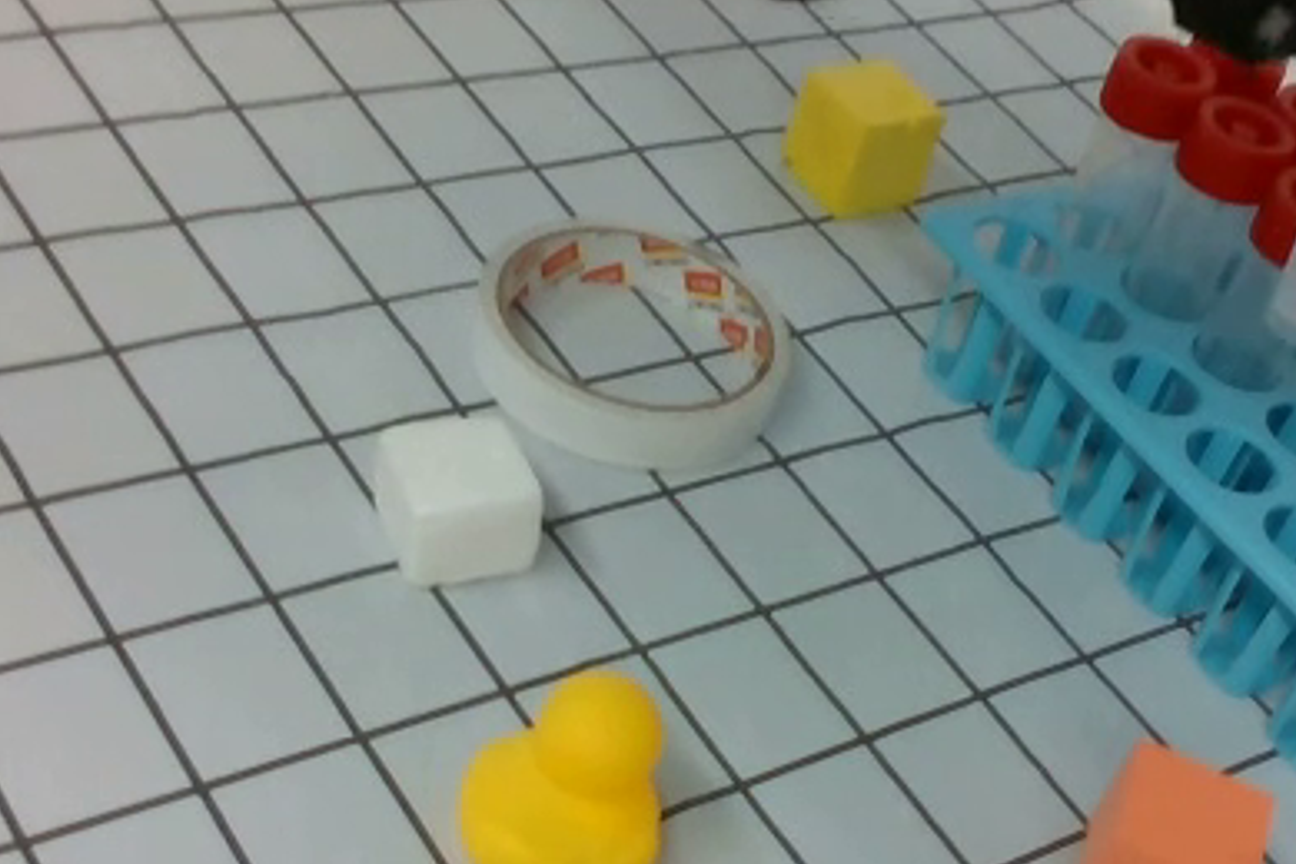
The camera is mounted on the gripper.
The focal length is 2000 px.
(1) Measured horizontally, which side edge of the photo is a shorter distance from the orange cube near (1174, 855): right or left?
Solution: right
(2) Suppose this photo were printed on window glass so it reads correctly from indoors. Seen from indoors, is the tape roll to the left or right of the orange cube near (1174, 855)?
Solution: left
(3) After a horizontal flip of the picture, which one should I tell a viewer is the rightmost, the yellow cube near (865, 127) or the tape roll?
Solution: the tape roll
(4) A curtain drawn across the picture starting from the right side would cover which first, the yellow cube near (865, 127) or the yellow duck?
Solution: the yellow cube
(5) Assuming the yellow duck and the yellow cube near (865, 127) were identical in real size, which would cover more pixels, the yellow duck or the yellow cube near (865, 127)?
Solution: the yellow duck
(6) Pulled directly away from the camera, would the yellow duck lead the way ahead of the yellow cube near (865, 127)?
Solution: no
